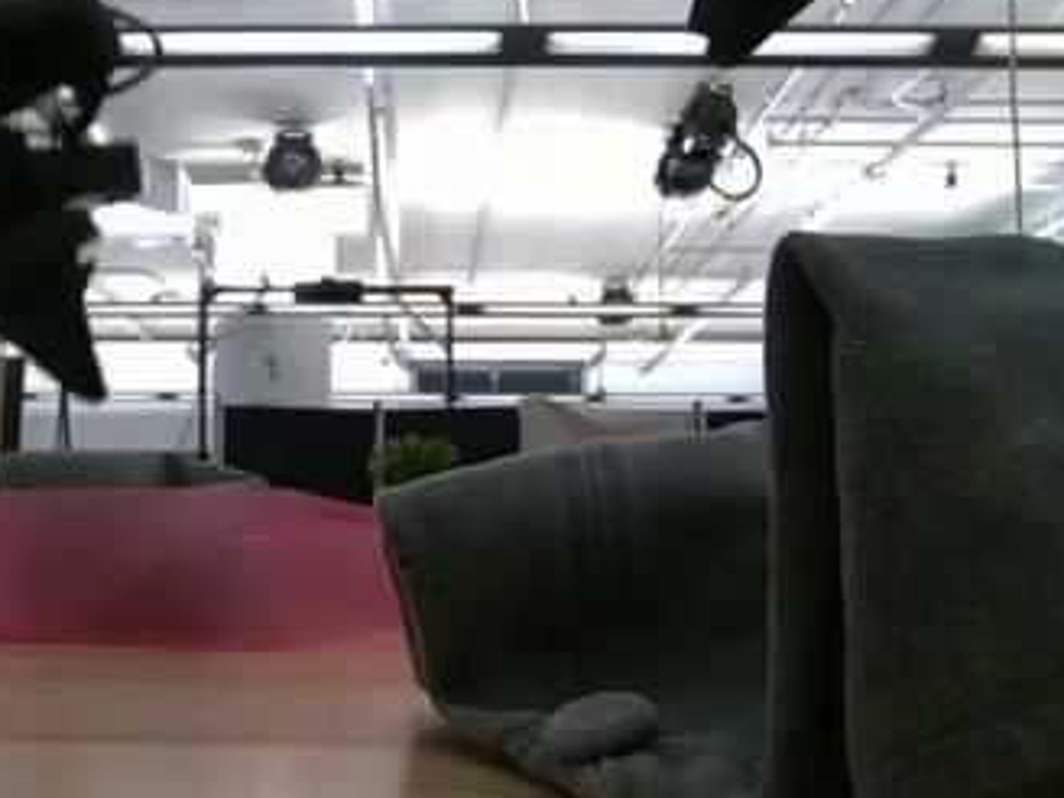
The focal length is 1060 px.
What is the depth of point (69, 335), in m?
0.552
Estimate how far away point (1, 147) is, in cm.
53.3
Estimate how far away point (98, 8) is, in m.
0.560
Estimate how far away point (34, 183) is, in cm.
53.5
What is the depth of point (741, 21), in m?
0.377
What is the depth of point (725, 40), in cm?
37.9
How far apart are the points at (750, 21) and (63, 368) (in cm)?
36.7
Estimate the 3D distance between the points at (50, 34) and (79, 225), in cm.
13.1
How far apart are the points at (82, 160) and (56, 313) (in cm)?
8.0
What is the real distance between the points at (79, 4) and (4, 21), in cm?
4.2
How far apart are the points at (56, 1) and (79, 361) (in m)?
0.185
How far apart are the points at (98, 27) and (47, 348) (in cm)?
17.5
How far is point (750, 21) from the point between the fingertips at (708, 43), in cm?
2.0
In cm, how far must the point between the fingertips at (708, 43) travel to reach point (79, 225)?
28.2
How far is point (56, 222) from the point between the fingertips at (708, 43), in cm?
28.9
